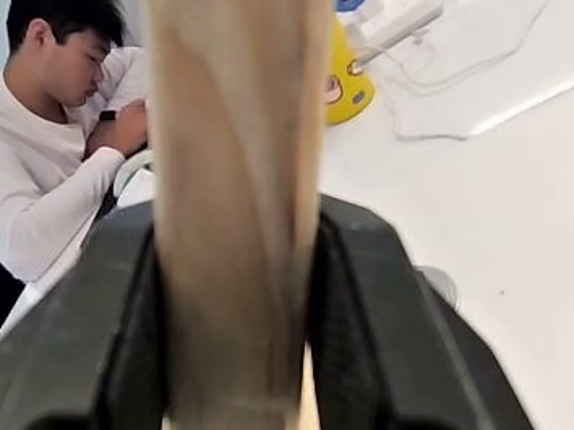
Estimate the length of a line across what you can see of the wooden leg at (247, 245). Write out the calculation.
True size ≈ 2.2 cm
Edges: (158, 243), (312, 247)
Size in pixels = √((312 − 158)² + (247 − 243)²) = 154 px
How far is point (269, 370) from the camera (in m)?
0.078
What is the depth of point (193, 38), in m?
0.065
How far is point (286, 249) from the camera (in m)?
0.070
